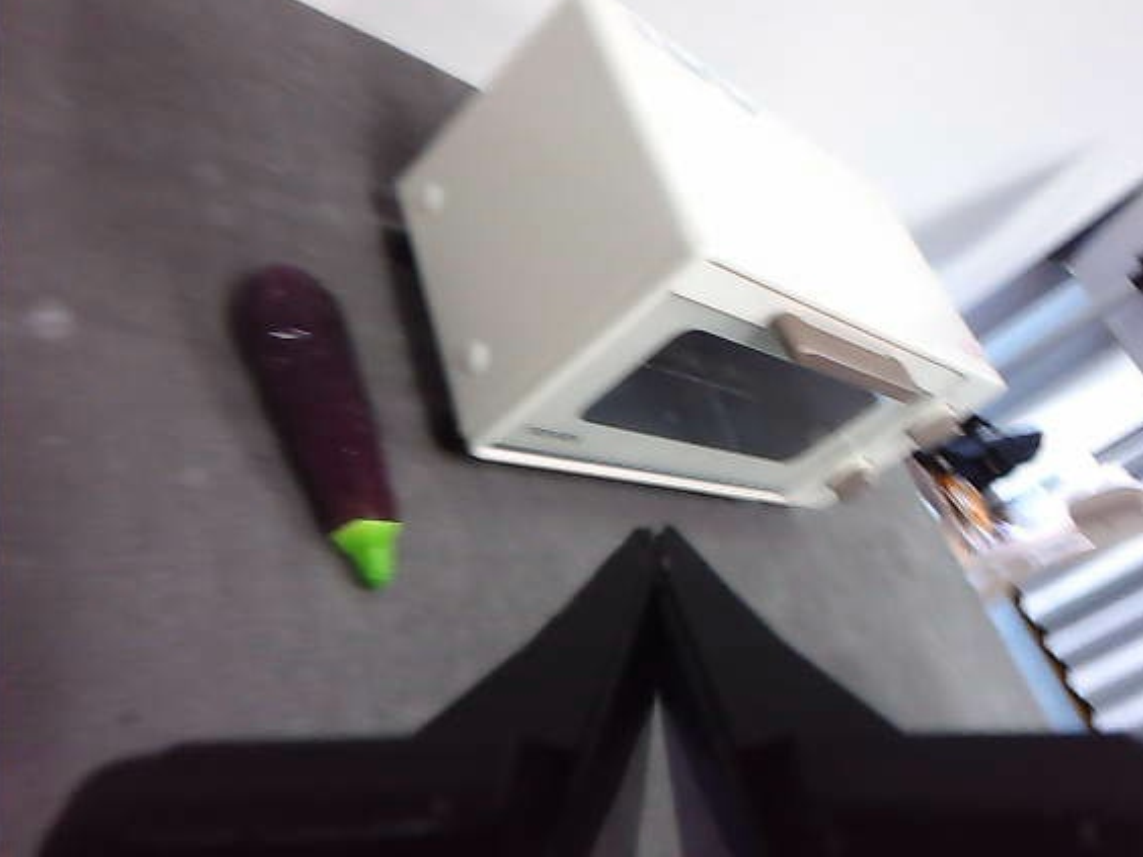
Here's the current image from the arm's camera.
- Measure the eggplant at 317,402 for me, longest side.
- 6.4 inches
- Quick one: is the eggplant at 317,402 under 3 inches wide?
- Yes
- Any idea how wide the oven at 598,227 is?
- 14.7 inches
